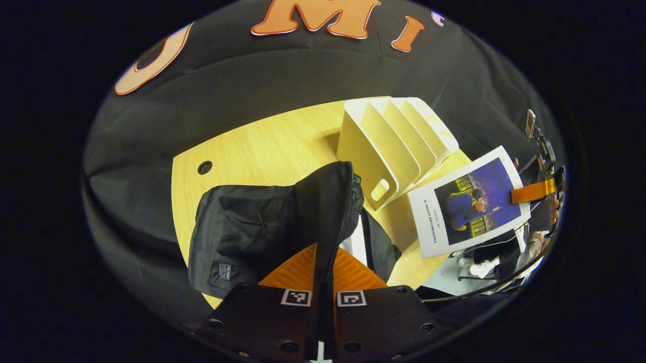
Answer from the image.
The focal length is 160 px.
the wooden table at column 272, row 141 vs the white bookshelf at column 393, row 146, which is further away My answer is the wooden table.
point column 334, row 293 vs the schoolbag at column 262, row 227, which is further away My answer is the schoolbag at column 262, row 227.
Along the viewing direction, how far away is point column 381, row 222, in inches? I'd estimate 15.1 in.
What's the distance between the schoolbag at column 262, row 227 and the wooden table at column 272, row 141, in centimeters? Close to 32.0 cm.
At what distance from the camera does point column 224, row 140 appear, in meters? 0.478 m.
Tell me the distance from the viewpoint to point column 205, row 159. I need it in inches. Close to 17.2 in.
